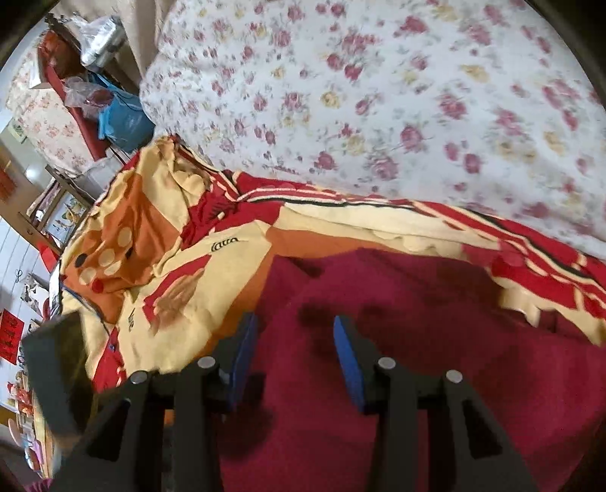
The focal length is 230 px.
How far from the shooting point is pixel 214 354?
84 millimetres

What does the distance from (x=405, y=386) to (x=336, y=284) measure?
0.371 feet

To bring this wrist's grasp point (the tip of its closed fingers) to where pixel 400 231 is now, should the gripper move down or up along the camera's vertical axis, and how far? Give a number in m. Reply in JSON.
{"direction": "up", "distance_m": 0.064}

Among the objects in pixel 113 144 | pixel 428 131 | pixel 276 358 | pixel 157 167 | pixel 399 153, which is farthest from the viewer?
pixel 113 144

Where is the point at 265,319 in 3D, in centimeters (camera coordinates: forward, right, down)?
(18.5, -2.3, 4.9)

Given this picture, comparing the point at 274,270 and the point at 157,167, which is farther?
the point at 157,167

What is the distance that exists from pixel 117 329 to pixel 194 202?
0.279 meters

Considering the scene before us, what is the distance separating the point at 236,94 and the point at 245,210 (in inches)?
8.02

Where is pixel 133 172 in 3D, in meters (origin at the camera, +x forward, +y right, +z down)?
(0.389, -0.343, -0.187)

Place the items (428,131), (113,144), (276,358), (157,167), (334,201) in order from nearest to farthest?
(276,358) < (428,131) < (334,201) < (157,167) < (113,144)

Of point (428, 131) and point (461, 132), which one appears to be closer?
point (461, 132)

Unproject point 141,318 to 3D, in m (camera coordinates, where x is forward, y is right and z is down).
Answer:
(0.293, -0.231, 0.091)

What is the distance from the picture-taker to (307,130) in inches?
10.31

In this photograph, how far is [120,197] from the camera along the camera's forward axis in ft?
1.228

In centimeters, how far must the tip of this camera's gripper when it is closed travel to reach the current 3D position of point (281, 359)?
3.7

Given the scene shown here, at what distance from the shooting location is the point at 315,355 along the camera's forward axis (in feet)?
0.455

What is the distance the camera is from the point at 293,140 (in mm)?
281

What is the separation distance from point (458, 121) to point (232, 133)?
33.0 cm

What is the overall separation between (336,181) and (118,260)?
1.240ft

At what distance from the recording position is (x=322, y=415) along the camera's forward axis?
0.118 meters

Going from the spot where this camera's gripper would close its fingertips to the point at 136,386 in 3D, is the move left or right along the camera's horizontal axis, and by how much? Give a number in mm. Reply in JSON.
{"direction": "left", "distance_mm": 57}

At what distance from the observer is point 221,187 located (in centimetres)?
39.0

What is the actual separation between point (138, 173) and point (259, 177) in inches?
10.07

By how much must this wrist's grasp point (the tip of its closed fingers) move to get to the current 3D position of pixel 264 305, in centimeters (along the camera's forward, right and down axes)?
(6.6, -2.6, 0.3)

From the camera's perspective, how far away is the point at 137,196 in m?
0.358

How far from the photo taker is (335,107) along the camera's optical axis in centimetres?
22.5

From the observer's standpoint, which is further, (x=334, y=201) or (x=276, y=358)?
(x=334, y=201)
